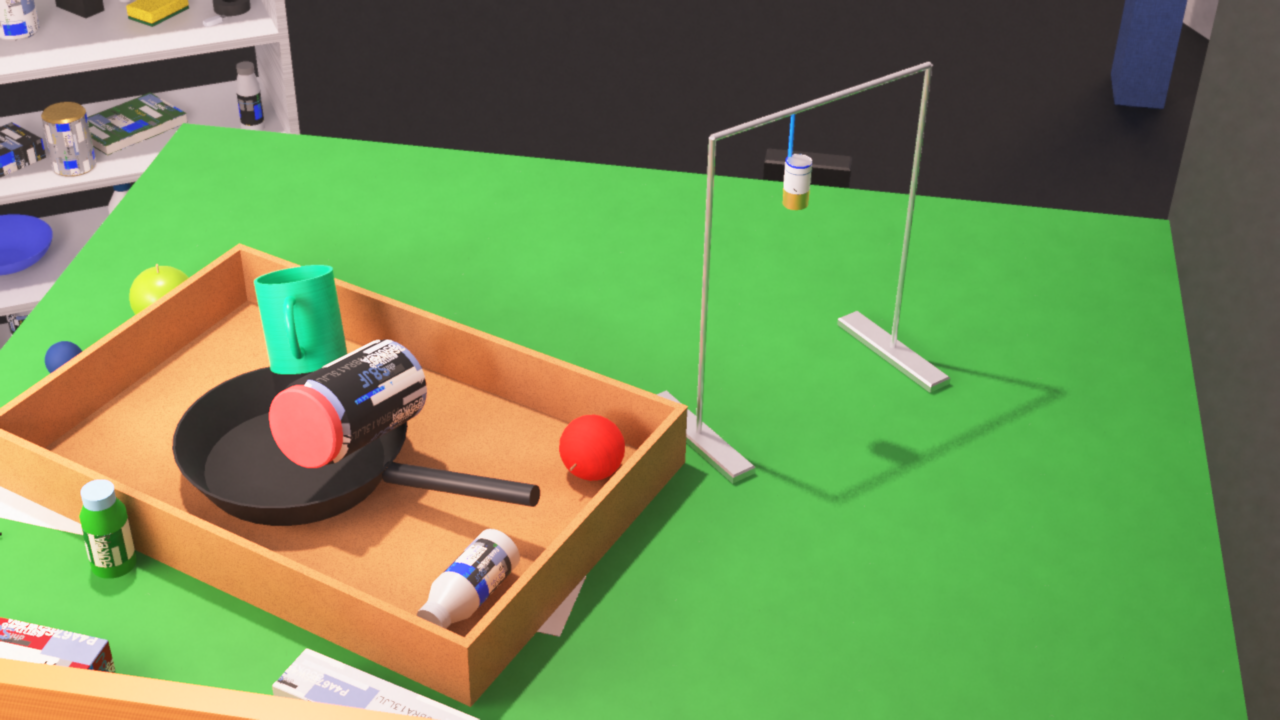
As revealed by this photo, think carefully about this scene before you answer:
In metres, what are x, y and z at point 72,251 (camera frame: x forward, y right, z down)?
(3.172, -1.056, -0.202)

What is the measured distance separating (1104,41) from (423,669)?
11.418 ft

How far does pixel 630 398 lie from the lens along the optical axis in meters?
1.787

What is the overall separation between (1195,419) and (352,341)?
0.954 meters

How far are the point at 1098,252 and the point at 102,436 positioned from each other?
1.222 meters

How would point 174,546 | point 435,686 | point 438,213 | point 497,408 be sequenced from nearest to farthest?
point 435,686 < point 174,546 < point 497,408 < point 438,213

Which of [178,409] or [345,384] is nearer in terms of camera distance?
[345,384]

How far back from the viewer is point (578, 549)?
64.16 inches

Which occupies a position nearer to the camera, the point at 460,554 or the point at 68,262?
the point at 460,554

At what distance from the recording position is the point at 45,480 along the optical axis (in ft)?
5.592

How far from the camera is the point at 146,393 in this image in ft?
6.180

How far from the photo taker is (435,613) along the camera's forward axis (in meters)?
1.565

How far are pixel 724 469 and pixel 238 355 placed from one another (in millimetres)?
582

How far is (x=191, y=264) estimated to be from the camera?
2100 millimetres

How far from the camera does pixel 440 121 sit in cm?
409.3

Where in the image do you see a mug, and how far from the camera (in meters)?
(300,318), 1.793 meters

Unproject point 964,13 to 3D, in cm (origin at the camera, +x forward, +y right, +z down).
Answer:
(463.2, 88.2, -94.2)

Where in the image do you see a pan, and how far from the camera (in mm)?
(283, 490), 1750 mm

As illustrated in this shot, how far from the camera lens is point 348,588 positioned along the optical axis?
60.61 inches
